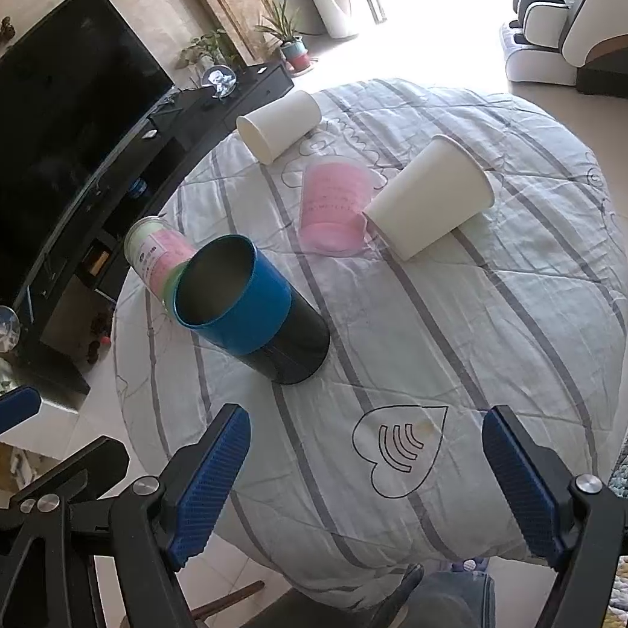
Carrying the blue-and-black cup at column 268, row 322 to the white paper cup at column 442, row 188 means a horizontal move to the right in the frame.
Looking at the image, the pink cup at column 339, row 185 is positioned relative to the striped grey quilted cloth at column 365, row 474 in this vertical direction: up.
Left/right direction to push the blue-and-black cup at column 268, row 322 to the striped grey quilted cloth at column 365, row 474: right.
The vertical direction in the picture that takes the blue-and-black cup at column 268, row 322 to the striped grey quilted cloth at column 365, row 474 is down.
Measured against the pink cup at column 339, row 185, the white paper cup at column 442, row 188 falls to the right in the image.
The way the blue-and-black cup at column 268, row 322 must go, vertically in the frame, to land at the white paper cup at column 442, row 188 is up.
